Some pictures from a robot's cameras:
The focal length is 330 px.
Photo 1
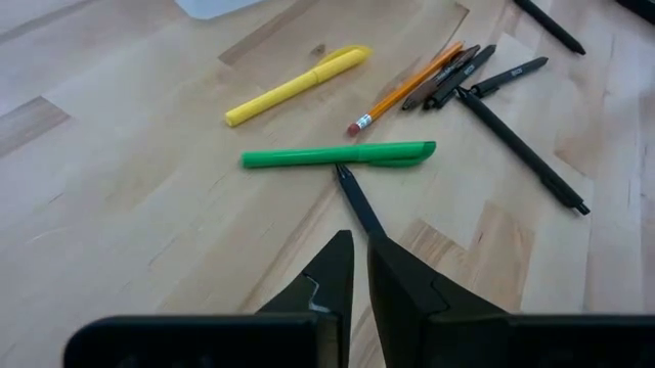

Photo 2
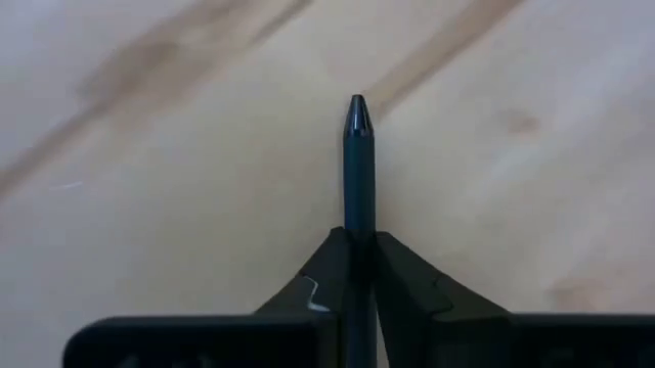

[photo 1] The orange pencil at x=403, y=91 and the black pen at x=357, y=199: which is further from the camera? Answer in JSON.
{"value": "orange pencil"}
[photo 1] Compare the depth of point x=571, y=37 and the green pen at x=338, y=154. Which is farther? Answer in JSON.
{"value": "point x=571, y=37"}
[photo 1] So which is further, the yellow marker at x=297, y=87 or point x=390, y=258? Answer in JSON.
{"value": "yellow marker at x=297, y=87"}
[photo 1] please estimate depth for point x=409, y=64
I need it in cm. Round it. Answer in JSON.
{"value_cm": 29}
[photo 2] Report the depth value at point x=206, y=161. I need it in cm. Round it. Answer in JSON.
{"value_cm": 9}
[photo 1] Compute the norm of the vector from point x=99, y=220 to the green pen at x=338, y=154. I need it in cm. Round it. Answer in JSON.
{"value_cm": 14}
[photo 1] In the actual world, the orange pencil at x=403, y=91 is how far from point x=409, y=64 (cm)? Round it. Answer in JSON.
{"value_cm": 4}
